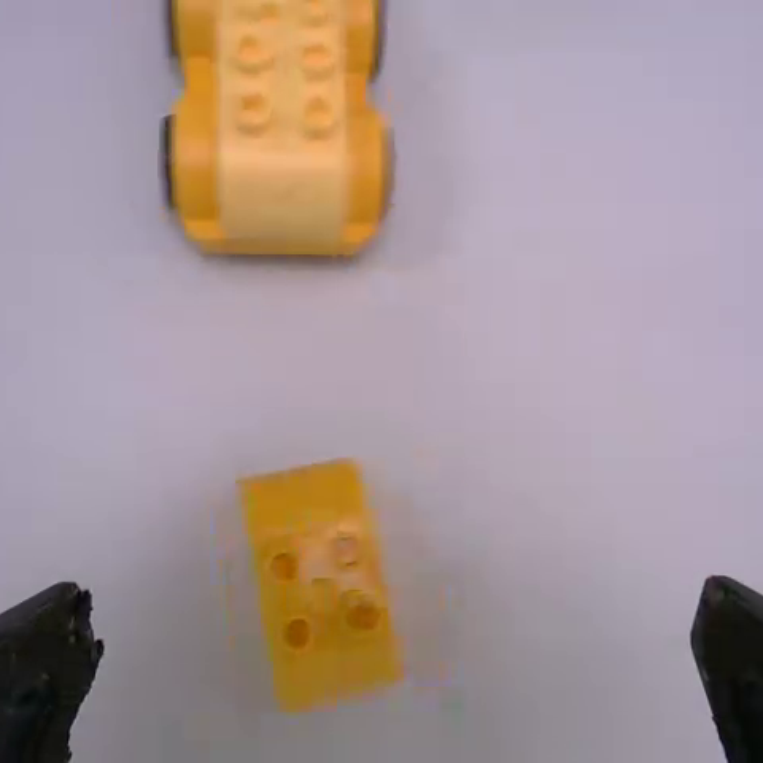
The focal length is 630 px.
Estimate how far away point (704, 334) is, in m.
0.216
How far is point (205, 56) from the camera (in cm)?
17.0
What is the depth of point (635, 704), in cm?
18.9
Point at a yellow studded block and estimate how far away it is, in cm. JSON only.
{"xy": [333, 644], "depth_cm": 15.2}
